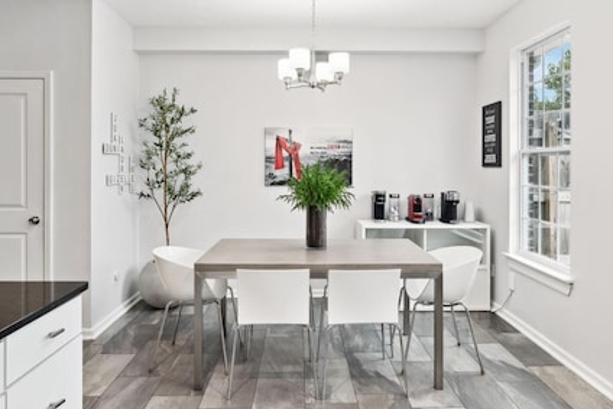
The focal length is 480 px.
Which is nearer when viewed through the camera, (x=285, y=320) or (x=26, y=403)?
(x=26, y=403)

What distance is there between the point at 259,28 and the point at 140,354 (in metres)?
3.01

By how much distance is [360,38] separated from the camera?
4.52m

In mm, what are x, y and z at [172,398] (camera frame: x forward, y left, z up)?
(2795, 755, -1086)

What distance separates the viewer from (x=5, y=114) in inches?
142

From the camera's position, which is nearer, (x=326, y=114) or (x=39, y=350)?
(x=39, y=350)

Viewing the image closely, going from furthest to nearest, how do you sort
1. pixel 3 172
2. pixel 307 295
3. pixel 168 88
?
pixel 168 88
pixel 3 172
pixel 307 295

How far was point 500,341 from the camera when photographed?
3641 mm

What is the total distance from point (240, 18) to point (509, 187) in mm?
2777

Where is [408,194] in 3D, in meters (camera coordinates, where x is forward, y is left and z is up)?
(4.86, -1.04, 0.11)

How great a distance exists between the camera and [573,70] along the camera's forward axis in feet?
9.97

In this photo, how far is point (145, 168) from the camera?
463 centimetres

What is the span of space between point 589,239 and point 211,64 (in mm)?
3615

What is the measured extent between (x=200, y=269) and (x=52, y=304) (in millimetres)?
1297

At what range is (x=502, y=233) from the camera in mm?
4189

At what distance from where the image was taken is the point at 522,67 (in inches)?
153

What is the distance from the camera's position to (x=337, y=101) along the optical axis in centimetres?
479

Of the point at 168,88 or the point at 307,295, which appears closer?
the point at 307,295

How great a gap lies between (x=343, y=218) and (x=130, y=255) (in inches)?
82.8

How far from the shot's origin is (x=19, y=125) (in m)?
3.62

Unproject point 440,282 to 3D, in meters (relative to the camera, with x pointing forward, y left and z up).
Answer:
(2.88, -0.80, -0.46)

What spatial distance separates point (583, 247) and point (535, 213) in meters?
0.85

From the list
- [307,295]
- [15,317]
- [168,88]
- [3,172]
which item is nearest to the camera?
[15,317]
